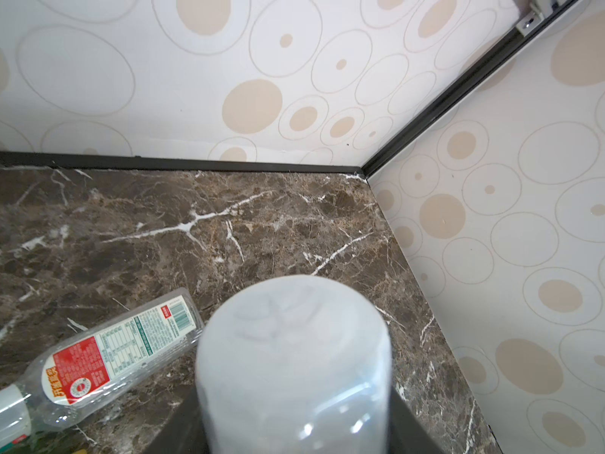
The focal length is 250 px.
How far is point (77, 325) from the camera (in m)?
0.27
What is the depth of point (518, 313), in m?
0.53
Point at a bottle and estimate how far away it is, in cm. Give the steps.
Location: (93, 366)
Opposite edges: (46, 351), (87, 416)
Apparent size = sqrt((87 - 46)**2 + (416 - 351)**2) = 77 px
Physical size ~ 6.1 cm
Distance from the camera = focal length * physical size / apparent size = 250 * 6.1 / 77 = 19.8 cm
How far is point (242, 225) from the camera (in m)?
0.43
